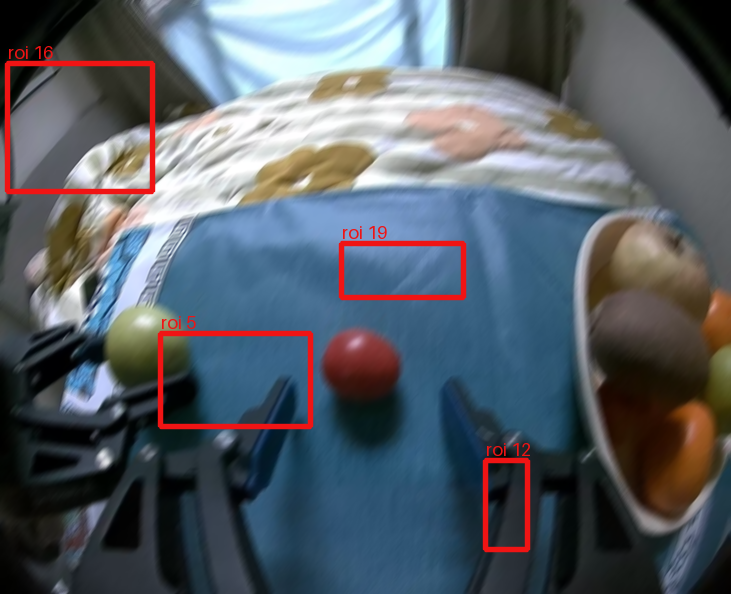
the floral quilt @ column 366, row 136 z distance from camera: 52.4 cm
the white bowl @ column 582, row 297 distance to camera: 9.7 cm
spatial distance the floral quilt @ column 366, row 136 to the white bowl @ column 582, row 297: 57.7 cm
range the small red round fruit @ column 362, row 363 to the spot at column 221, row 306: 10.6 cm
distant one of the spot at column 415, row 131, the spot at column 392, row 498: the spot at column 415, row 131
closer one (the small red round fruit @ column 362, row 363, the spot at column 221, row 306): the small red round fruit @ column 362, row 363
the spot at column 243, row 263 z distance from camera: 17.4 cm
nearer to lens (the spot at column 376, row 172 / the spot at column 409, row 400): the spot at column 409, row 400
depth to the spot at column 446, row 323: 13.8 cm
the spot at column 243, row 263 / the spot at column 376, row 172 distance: 38.3 cm
